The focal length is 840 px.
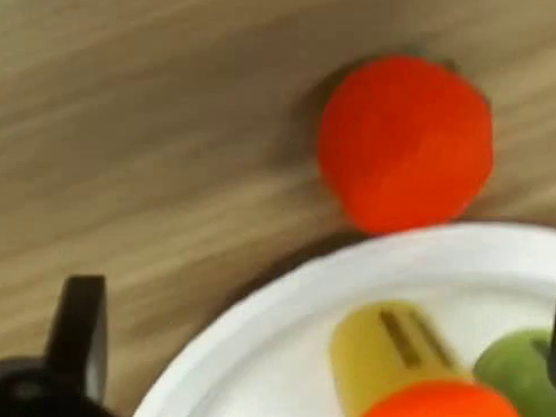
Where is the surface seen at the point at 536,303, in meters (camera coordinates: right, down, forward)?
(0.081, 0.030, 0.279)

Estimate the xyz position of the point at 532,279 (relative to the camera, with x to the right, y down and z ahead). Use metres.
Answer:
(0.074, 0.021, 0.258)

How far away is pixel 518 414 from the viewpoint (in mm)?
235

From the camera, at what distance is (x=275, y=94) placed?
241 millimetres

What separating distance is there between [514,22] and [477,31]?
0.033ft

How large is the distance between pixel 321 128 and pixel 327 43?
0.092 ft

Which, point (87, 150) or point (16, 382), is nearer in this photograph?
point (16, 382)

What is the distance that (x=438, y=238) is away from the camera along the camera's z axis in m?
0.246

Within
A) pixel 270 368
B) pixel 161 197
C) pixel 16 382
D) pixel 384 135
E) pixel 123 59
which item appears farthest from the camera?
pixel 270 368

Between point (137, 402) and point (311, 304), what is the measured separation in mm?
77

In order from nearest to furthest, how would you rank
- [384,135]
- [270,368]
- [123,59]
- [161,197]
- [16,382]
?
[16,382] → [384,135] → [123,59] → [161,197] → [270,368]

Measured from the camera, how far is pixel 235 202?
0.255m

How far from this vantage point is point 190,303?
0.268 meters

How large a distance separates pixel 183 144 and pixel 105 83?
0.029 m

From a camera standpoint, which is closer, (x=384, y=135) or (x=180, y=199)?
(x=384, y=135)

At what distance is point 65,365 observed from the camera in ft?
0.400

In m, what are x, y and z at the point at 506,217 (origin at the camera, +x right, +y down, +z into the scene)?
(0.070, 0.003, 0.270)

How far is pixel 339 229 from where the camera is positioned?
26.3 cm

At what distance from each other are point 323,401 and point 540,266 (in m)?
0.086

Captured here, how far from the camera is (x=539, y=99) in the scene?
25.3cm

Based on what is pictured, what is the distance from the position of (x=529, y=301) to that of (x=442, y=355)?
0.045 meters

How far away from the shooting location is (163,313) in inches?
10.59

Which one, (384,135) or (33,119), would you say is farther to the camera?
(33,119)
